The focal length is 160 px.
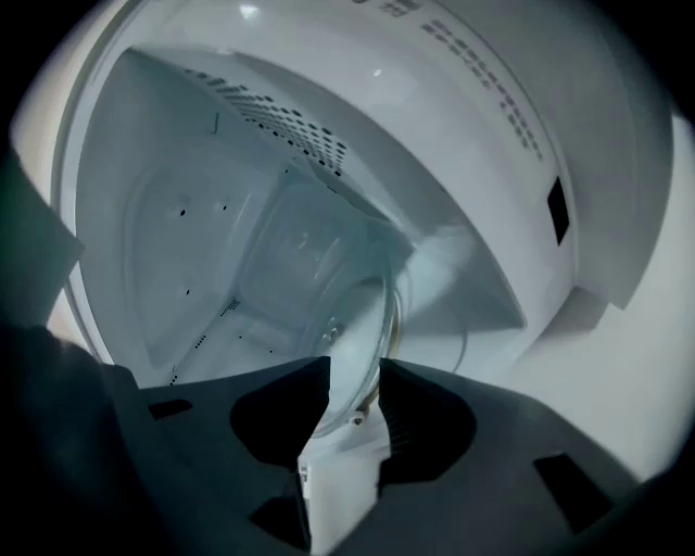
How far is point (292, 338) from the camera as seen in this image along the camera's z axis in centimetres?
31.5

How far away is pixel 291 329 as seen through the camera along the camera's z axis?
0.316 metres

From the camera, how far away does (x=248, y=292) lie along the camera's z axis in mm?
302

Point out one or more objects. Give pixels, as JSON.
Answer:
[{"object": "plate", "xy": [335, 307]}]

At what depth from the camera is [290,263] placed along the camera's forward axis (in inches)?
11.58
